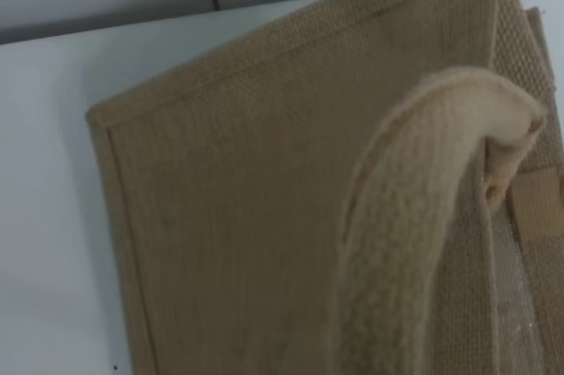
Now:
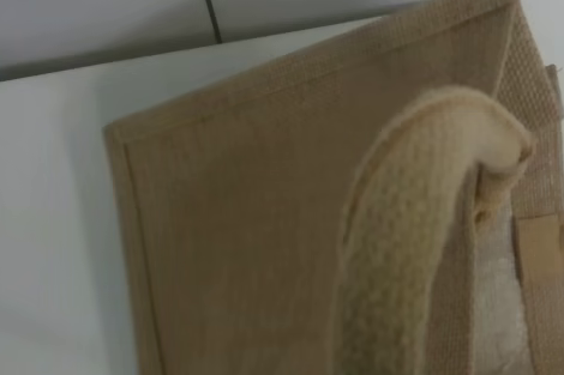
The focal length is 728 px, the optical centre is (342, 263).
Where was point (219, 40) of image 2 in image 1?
[216, 6]
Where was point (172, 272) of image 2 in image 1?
[165, 252]
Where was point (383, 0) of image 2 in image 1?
out of view
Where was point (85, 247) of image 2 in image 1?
[76, 223]
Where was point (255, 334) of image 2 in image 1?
[250, 320]
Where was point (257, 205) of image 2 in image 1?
[255, 184]
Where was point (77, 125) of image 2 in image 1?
[69, 94]
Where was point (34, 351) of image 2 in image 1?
[21, 331]
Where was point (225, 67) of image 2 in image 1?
[225, 36]
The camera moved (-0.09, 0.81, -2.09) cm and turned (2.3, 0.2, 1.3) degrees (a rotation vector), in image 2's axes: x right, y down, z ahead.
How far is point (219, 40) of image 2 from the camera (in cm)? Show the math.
In image 1: (216, 6)
Lens distortion: small
With the camera's turn undone = (216, 6) rotated by (-2.3, -0.2, -1.3) degrees = (210, 41)
Shift in x = 210 - 219 = -9 px, too small to triangulate
Estimated depth: about 54.2 cm
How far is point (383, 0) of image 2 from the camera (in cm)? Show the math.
In image 1: out of view, so can't triangulate
Estimated depth: about 52.4 cm
